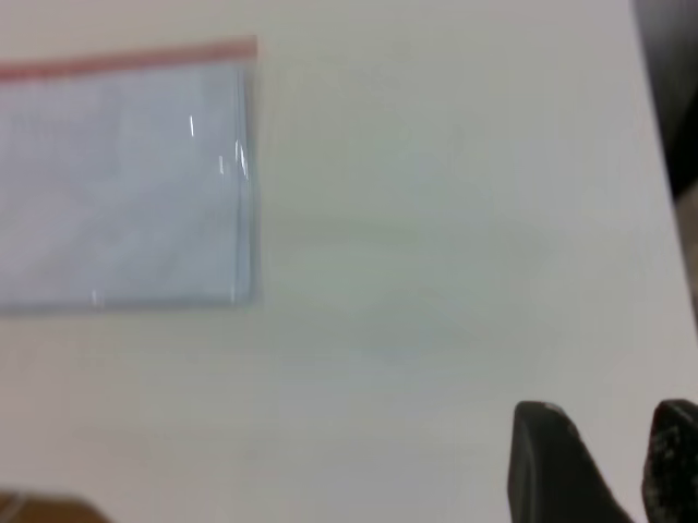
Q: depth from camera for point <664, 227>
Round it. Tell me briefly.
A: Looks like 0.56 meters.
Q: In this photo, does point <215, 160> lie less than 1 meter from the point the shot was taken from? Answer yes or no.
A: Yes
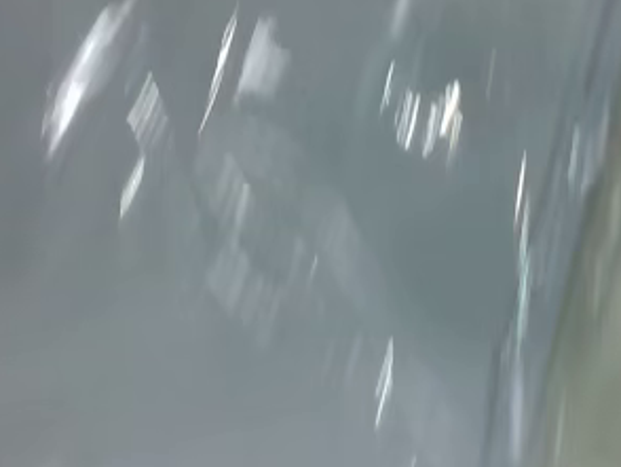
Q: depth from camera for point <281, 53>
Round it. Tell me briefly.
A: Looks like 0.24 meters.
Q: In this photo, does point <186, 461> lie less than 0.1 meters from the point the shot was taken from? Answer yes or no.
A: No
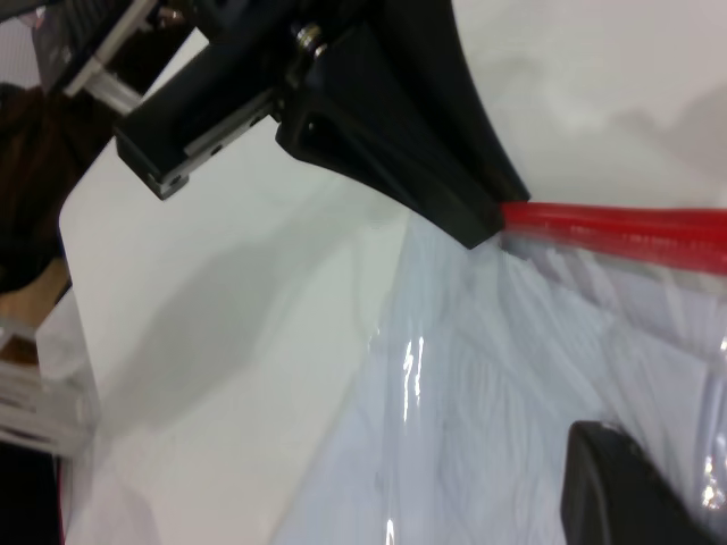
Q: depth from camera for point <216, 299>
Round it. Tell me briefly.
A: Looks like 0.50 meters.
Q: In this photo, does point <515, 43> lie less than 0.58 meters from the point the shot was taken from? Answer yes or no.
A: Yes
